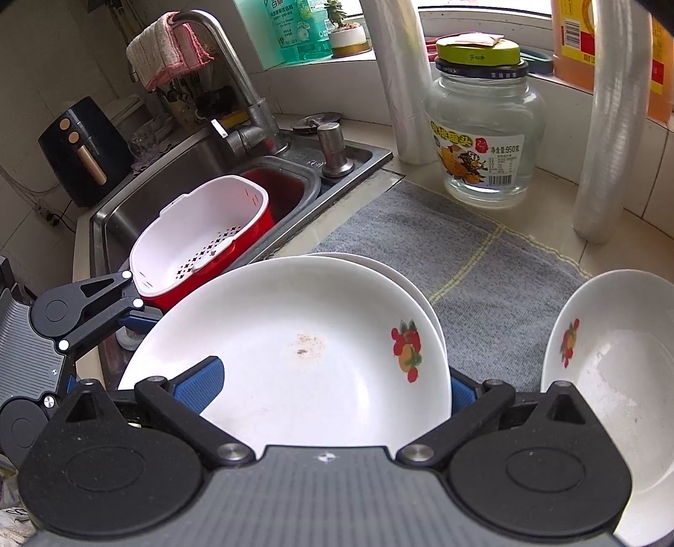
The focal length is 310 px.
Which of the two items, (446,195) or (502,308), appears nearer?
(502,308)

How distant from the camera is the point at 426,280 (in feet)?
0.764

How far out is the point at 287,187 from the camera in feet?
1.327

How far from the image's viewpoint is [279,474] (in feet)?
0.166

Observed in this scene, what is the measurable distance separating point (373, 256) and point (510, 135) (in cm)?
15.5

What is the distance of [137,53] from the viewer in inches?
12.68

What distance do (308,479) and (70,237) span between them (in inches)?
67.02

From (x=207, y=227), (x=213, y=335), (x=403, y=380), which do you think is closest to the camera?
(x=403, y=380)

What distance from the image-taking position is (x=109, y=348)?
0.305 meters

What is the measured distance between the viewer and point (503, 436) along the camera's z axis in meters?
0.055

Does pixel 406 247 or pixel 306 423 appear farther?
pixel 406 247

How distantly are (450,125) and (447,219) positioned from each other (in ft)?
0.276

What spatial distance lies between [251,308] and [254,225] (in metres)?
0.176

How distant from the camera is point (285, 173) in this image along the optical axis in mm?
420

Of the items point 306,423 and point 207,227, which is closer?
point 306,423

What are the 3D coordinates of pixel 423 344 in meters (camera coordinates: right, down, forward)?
(0.041, 0.023, 0.126)

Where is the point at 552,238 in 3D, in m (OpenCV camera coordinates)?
(0.197, -0.044, 0.218)

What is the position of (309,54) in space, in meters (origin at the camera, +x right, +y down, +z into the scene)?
(-0.028, -0.420, 0.446)

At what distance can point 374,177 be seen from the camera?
1.114 feet

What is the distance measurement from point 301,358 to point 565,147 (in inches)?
12.91

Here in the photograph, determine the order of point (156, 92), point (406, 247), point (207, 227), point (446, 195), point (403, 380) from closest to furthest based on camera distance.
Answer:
point (403, 380) → point (406, 247) → point (446, 195) → point (207, 227) → point (156, 92)

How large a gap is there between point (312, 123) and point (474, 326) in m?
0.383

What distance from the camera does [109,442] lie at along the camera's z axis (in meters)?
0.049
